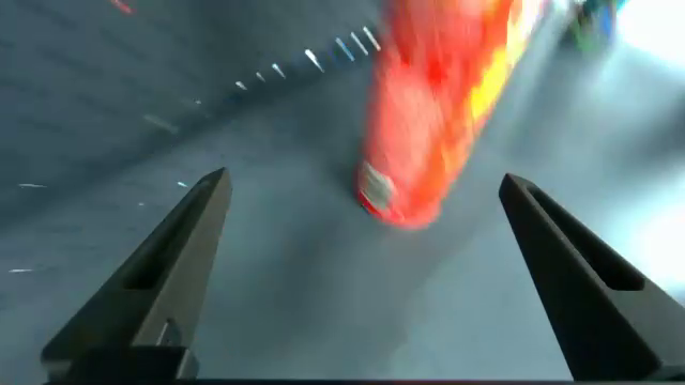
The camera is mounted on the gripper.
The red can at column 439, row 108 — depth? Tell me briefly. Answer: I'd estimate 7.4 in.
4 in — is the point at column 513, row 26 closer than that to the camera? (Y/N) Answer: N
Given the point at column 324, row 128 and the point at column 135, row 25, return the one closer to the camera. Tell me briefly. Answer: The point at column 135, row 25 is nearer.
